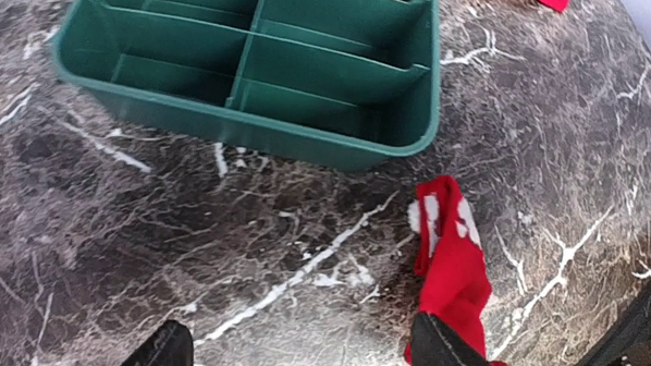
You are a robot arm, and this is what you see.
- If the gripper stays perfectly still, does the green tray located at (257,12) have to move to the right to line up with it?
a: No
b: Yes
- b
- Would advancing the gripper 0.07 metres along its pointing direction carry the fingertips beyond the point level with the green tray located at (257,12)?
a: Yes
b: No
- b
